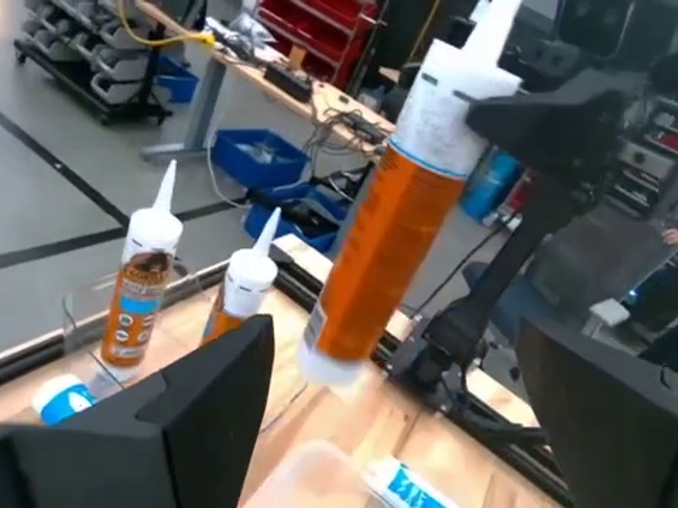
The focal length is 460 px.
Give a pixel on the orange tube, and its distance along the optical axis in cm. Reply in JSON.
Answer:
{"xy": [382, 242], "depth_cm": 25.7}

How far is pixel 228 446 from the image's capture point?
0.079 m

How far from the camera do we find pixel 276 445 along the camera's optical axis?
0.577 metres

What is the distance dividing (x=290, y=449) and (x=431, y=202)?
1.484ft

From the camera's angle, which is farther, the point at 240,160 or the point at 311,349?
the point at 240,160

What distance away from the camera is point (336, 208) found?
2.934m

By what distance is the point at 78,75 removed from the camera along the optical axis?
9.809ft

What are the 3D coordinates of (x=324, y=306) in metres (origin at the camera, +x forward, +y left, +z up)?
(0.294, 0.009, -0.034)

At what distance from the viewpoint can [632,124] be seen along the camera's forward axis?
23.3 centimetres

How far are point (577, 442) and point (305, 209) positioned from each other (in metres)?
2.715

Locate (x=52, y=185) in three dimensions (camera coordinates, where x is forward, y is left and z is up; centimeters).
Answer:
(223.3, 137.1, 32.8)

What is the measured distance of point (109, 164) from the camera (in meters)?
2.609

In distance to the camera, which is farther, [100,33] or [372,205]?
[100,33]

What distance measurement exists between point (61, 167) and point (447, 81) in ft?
8.684

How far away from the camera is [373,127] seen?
235.4cm

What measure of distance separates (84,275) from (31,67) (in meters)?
2.138

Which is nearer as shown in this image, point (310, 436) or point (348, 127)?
point (310, 436)

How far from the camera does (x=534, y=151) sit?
0.775 feet
